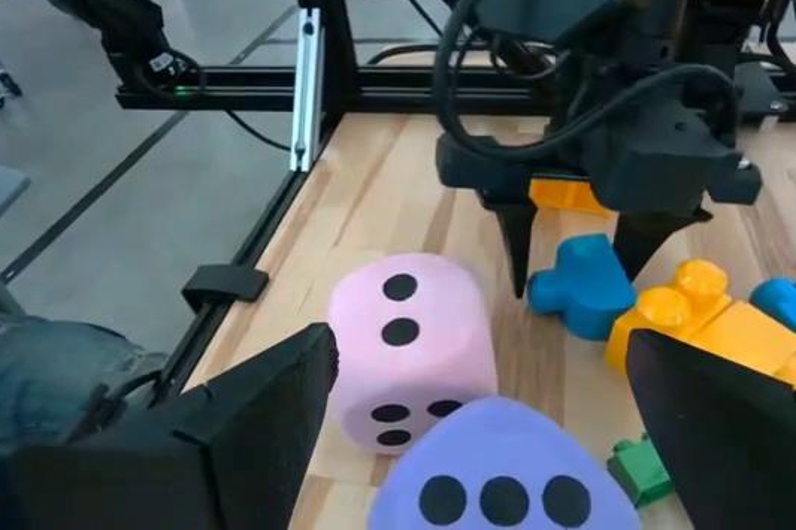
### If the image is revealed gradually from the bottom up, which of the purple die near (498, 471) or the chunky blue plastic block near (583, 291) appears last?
the chunky blue plastic block

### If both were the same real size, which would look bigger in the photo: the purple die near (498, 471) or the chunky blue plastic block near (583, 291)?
the purple die

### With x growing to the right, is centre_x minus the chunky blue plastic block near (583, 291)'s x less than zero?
yes

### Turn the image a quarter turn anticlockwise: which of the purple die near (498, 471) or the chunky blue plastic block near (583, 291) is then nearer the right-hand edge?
the purple die

